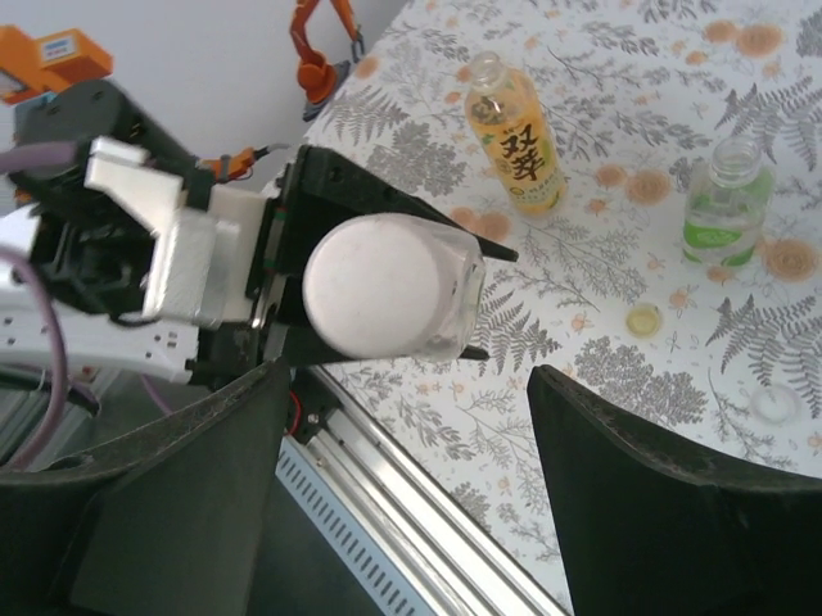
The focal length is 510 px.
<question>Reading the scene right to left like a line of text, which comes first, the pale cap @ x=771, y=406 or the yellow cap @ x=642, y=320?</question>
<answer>The pale cap.</answer>
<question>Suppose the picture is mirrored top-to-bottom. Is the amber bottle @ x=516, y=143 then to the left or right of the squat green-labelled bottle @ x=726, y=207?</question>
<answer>Left.</answer>
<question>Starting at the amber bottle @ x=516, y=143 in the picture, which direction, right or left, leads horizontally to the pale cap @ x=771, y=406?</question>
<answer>Right.</answer>
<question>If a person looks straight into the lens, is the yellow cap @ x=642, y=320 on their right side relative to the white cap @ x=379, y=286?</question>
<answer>No.</answer>
